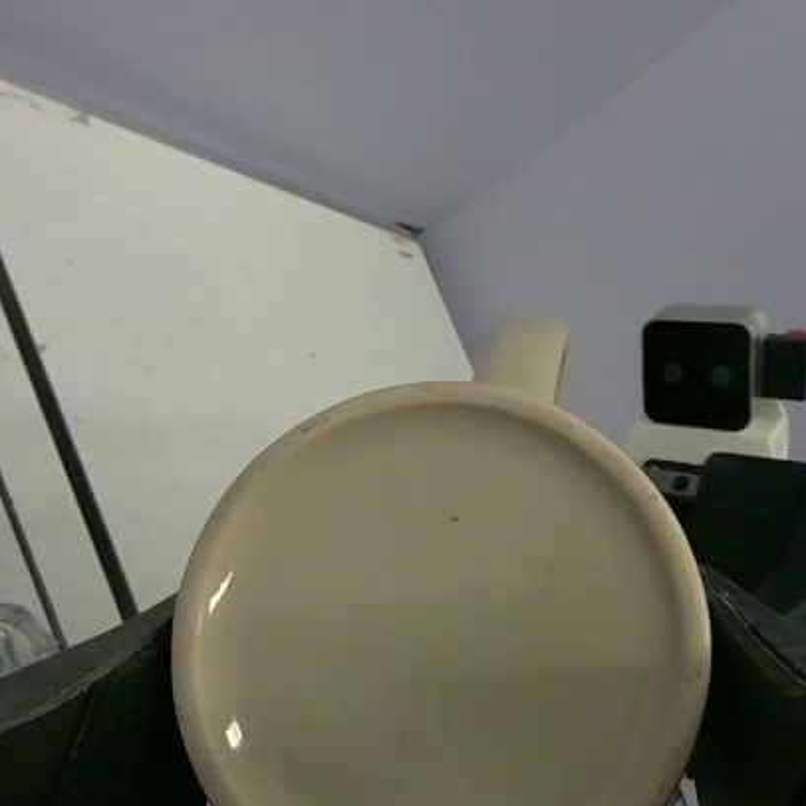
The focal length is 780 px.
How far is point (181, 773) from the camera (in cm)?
11.3
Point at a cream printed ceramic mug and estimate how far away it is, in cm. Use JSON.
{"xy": [443, 634], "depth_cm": 10.4}
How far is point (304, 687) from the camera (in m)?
0.103
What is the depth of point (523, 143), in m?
0.911
